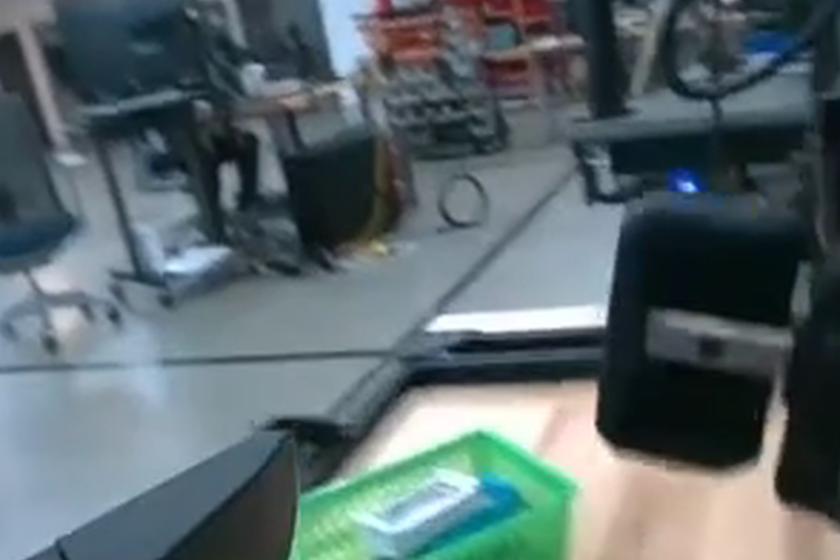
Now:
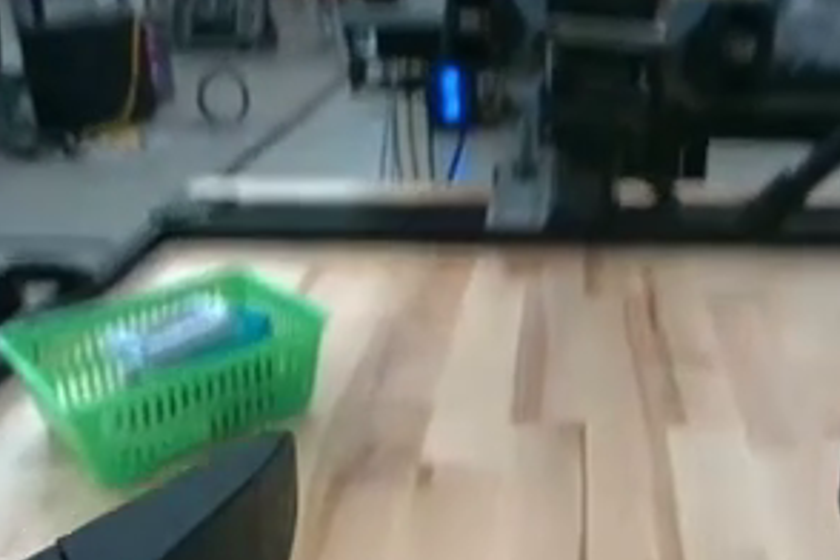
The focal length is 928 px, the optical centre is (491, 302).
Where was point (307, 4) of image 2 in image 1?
[535, 97]
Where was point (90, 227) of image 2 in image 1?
[347, 339]
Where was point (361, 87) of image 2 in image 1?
[595, 193]
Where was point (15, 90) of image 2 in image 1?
[280, 212]
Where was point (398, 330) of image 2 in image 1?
[651, 481]
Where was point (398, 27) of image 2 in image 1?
[629, 136]
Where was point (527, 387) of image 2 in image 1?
[801, 552]
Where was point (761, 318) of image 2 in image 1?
out of view
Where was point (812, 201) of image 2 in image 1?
out of view
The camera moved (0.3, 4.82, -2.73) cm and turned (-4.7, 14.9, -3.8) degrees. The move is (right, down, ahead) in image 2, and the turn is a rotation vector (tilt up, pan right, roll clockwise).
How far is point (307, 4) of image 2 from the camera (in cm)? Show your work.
In image 1: (535, 97)
Lens distortion: small
With the camera's turn undone = (535, 97) rotated by (4.7, -14.9, 3.8) degrees = (306, 5)
Disparity in x = 306 - 307 = -1 px, too small to triangulate
Depth by eye ≈ 530.9 cm
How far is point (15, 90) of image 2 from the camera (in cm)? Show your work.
In image 1: (280, 212)
Lens distortion: small
With the camera's turn undone = (280, 212) rotated by (4.7, -14.9, 3.8) degrees = (9, 97)
Disparity in y = 97 - 90 = 7 px, too small to triangulate
Depth by eye ≈ 447.1 cm
